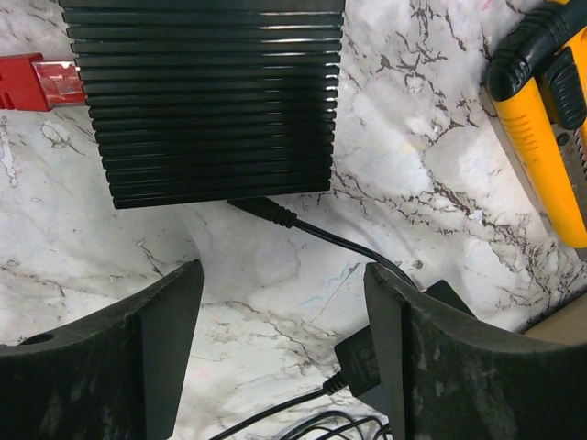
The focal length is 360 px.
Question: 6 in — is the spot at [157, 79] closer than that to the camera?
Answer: yes

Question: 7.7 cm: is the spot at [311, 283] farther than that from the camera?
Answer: yes

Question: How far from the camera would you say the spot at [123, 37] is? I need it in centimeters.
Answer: Somewhere near 8.2 cm.

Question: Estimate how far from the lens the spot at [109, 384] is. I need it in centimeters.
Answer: Roughly 7.5 cm from the viewpoint.

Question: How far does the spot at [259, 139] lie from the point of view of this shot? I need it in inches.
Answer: Somewhere near 4.0 in.

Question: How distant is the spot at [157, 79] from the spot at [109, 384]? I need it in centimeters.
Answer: About 7.1 cm.

